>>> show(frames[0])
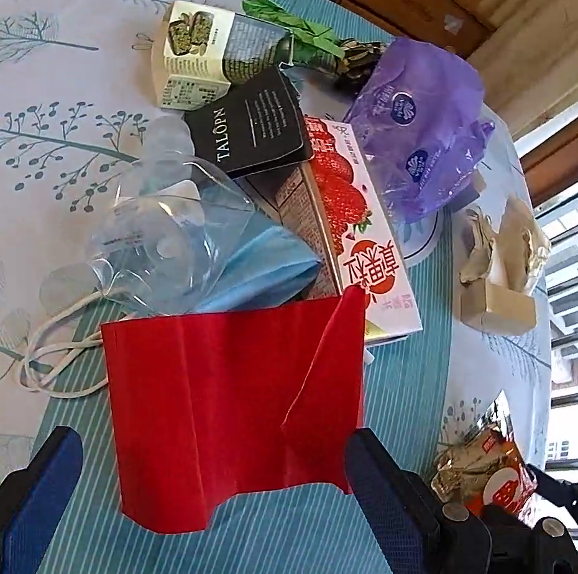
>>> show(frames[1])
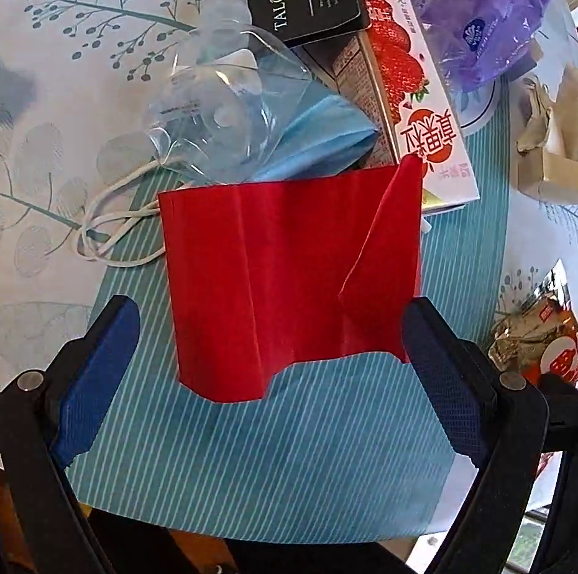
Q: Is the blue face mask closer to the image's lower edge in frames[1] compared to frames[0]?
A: no
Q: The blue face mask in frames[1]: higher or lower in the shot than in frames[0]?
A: higher
